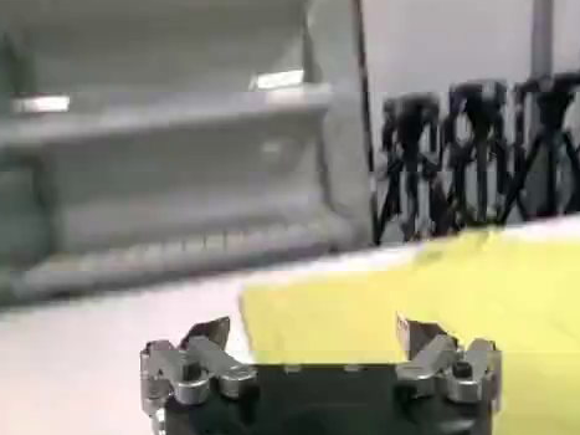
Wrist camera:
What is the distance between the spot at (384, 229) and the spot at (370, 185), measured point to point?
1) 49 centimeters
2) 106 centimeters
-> 1)
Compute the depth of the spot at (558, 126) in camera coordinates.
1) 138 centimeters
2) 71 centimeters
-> 1)
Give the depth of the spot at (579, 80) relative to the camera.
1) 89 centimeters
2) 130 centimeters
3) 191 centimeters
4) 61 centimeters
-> 2)
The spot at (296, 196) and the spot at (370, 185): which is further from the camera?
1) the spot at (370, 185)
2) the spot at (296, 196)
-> 2)
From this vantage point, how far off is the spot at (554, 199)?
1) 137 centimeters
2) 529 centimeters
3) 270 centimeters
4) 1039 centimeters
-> 1)
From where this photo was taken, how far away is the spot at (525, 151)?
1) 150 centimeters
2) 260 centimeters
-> 1)
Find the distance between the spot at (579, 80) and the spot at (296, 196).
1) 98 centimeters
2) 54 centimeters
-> 1)
